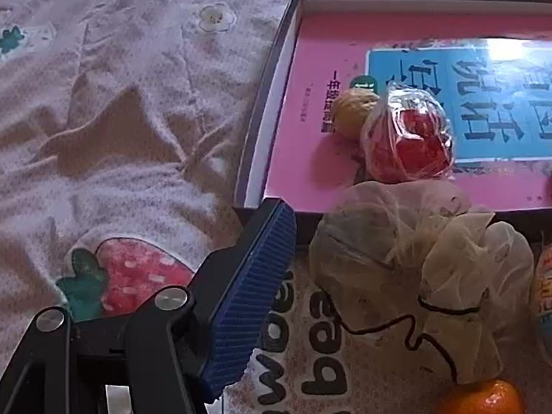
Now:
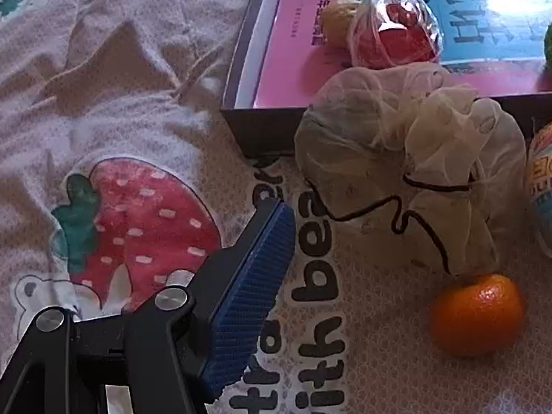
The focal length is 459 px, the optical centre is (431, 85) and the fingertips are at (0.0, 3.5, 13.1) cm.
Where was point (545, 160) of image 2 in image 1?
out of view
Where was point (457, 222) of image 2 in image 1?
[467, 342]
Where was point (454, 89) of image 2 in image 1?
[469, 215]
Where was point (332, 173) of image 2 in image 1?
[346, 285]
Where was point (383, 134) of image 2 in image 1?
[397, 251]
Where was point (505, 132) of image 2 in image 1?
[517, 255]
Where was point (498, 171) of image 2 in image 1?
[507, 289]
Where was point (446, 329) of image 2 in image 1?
out of view
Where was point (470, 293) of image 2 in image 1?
[474, 397]
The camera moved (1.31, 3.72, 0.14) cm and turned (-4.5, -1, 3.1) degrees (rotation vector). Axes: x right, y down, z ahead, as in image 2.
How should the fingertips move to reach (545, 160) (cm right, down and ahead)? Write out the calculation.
Match in image 1: out of view, so can't triangulate
Depth by eye ≈ 19.0 cm
Right of the camera ≈ 4.9 cm
Down from the camera ≈ 3.2 cm
Offset = (right, down, depth) - fingertips = (4.9, 3.2, 19.0) - (0.0, 3.5, 13.1) = (4.9, -0.3, 5.9) cm
Would closing now pinch that exact spot? no
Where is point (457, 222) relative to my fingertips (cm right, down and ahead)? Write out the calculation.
Match in image 1: (467, 342)
Lens distortion: too large to triangulate
Depth by eye ≈ 17.3 cm
Right of the camera ≈ 1.0 cm
Down from the camera ≈ 5.4 cm
Offset = (right, down, depth) - fingertips = (1.0, 5.4, 17.3) - (0.0, 3.5, 13.1) = (1.0, 1.9, 4.2) cm
Would closing now pinch that exact spot? no
